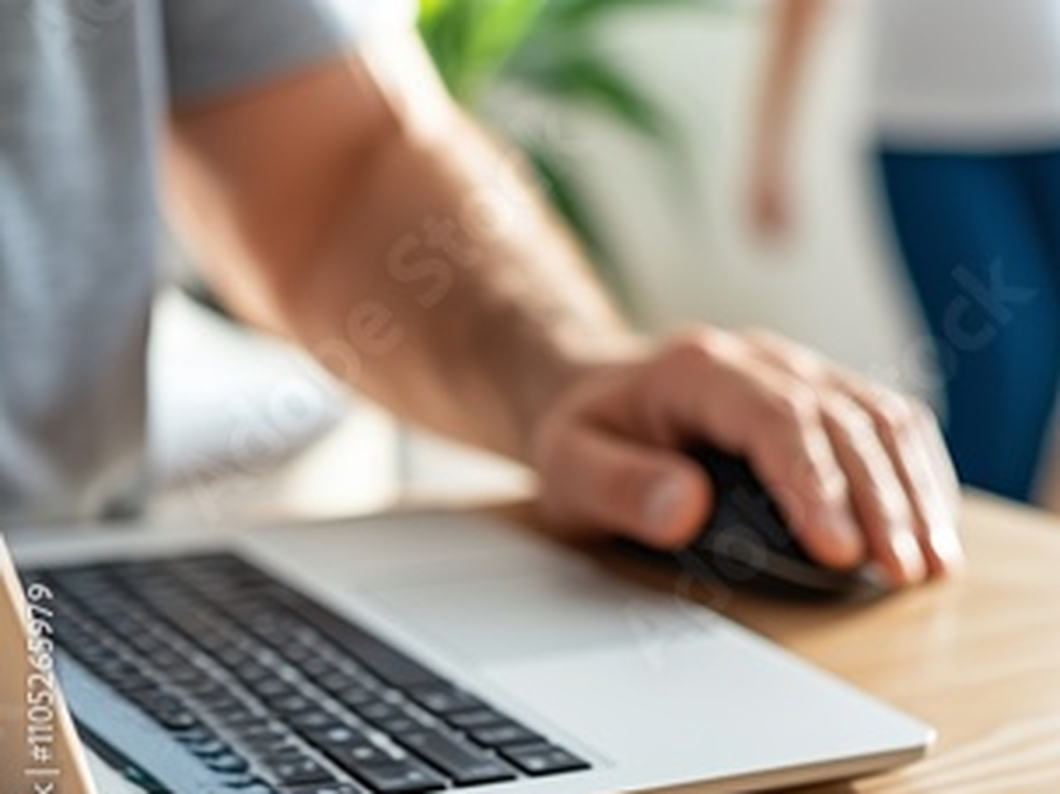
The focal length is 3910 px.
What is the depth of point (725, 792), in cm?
106.3
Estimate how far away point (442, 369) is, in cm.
151.1
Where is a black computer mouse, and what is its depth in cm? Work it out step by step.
Location: (757, 543)
Edge pixels: (690, 452), (869, 592)
Size in the image = √((869 − 690)² + (592 − 452)²) = 227 px
True size ≈ 7.5 cm
Distance = focal length × true size ÷ size in the image = 3910 × 7.5 ÷ 227 = 129.2 cm
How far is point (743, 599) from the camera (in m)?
1.278
